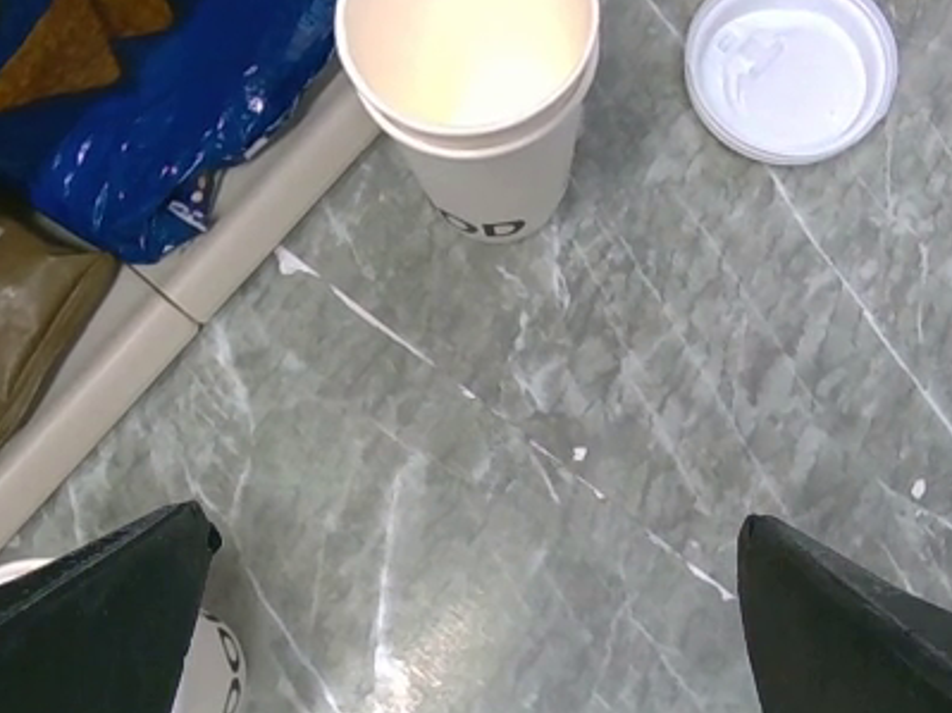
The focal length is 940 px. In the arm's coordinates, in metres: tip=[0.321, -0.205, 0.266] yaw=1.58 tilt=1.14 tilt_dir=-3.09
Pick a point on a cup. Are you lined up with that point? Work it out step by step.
Cup: at (468, 5)
Going straight down, the gripper lands at: (545, 615)
Error right in the picture ~ -0.020 m
Error up in the picture ~ 0.200 m
Picture right, in the arm's axes = (cos(yaw), sin(yaw)) = (cos(1.58), sin(1.58)) = (-0.009, 1.000)
Picture up, in the arm's axes = (-sin(yaw), cos(yaw)) = (-1.000, -0.009)
Move = error right * picture right + error up * picture up = -0.020 * (-0.009, 1.000) + 0.200 * (-1.000, -0.009) = (-0.200, -0.022) m
Goal = tip + move = (0.321, -0.205) + (-0.200, -0.022) = (0.121, -0.227) m
Length of the move = sqrt((-0.200)**2 + (-0.022)**2) = 0.201 m
Lined up (within 0.02 m)? 0.201 >= 0.02, so no
